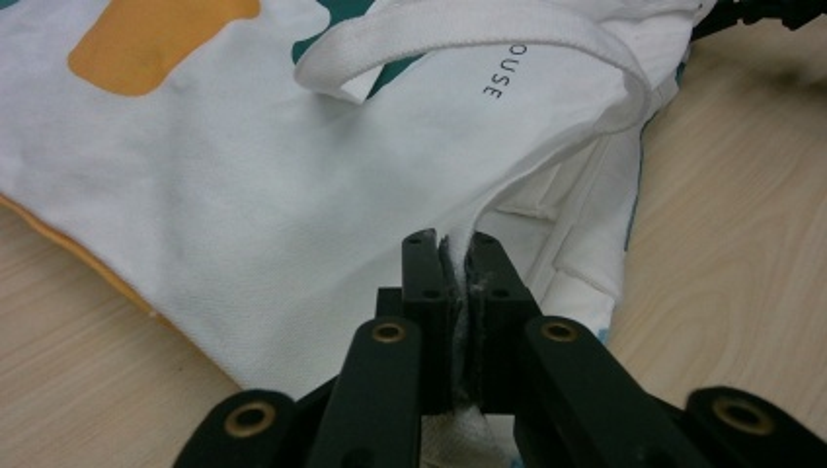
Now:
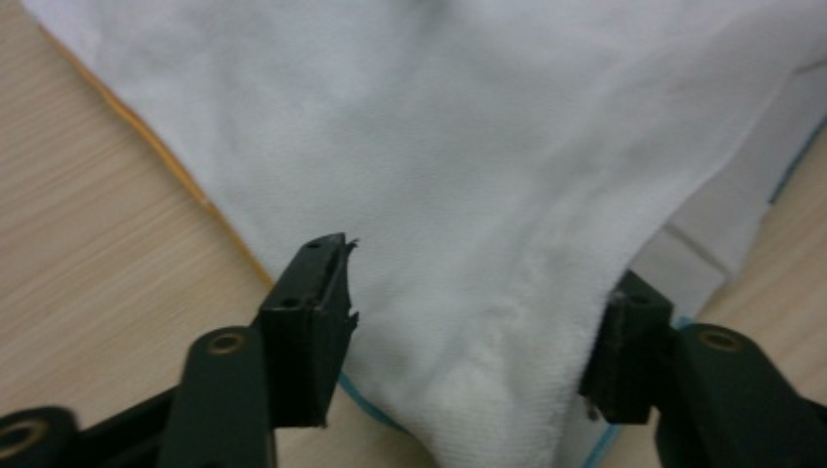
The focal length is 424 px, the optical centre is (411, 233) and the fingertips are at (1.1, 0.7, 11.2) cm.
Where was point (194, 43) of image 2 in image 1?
[137, 169]
